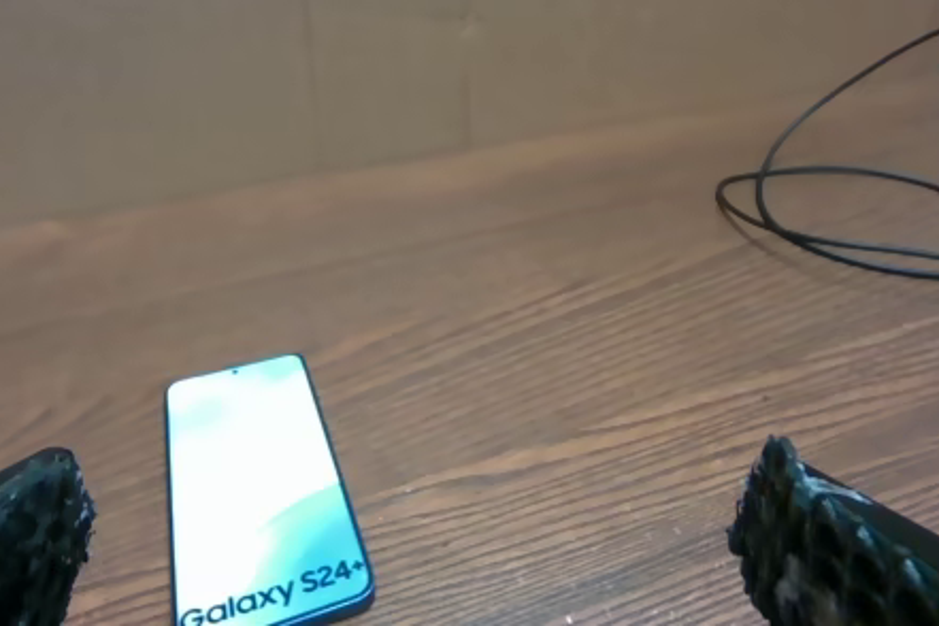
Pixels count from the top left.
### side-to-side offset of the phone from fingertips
left: 6.4 cm

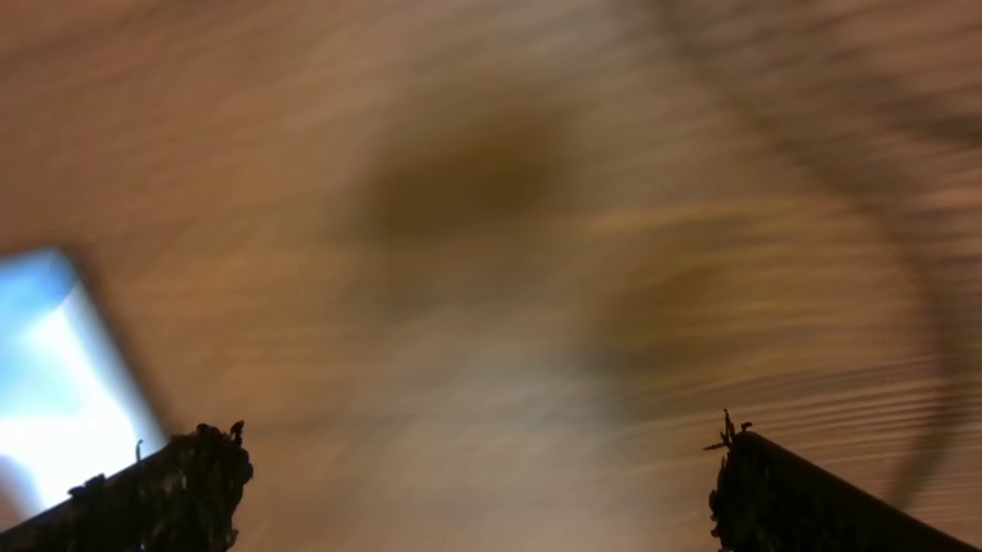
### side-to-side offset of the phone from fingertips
left: 17.3 cm

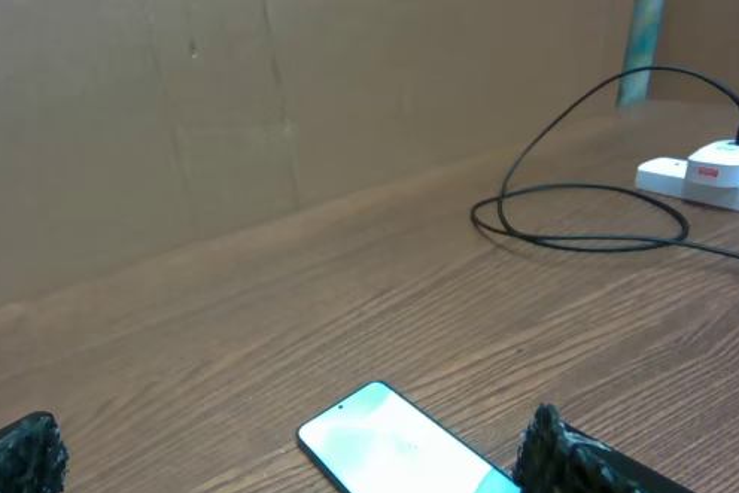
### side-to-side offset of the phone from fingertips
right: 7.0 cm

